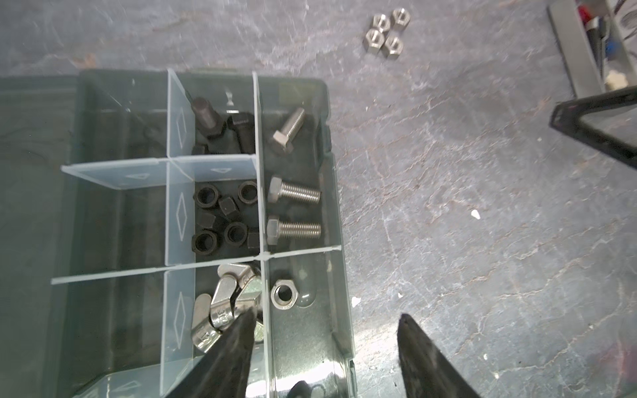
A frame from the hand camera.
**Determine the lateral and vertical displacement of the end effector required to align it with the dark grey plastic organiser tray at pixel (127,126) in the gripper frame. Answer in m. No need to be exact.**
0.19 m left, 0.05 m up

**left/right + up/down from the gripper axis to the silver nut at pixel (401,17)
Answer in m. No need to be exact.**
0.11 m right, 0.16 m up

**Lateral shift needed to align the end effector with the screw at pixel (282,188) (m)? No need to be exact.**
0.04 m left

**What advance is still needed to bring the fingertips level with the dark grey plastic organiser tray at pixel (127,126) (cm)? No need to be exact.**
16 cm

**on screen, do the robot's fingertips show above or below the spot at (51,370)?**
Above

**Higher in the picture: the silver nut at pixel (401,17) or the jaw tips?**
The silver nut at pixel (401,17)

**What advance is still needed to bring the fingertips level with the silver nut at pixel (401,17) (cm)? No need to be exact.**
31 cm

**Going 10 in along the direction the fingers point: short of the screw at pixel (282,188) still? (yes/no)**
No

